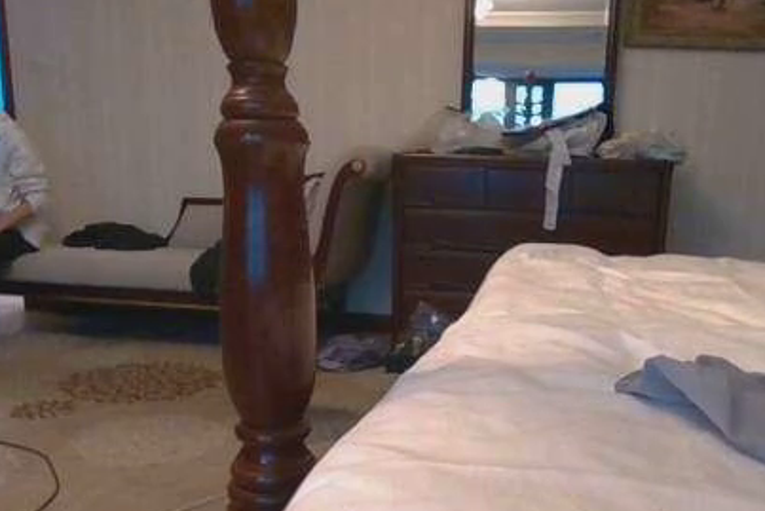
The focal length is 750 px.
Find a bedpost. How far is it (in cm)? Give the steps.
Location: (268, 301)
Edges: (224, 216), (304, 214)
Span in the image = sqrt((304 - 224)^2 + (216 - 214)^2) = 80 px
Real span: about 7.5 cm
Depth = focal length * real span / span in the image = 750 * 7.5 / 80 = 70.3 cm
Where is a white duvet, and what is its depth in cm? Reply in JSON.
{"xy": [503, 479], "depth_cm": 39.4}
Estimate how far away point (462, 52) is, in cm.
349.6
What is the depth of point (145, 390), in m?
2.726
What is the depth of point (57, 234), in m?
4.020
